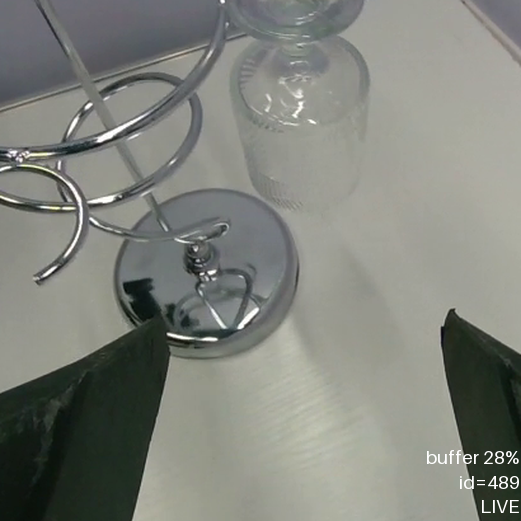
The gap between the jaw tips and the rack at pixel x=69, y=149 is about 4 in.
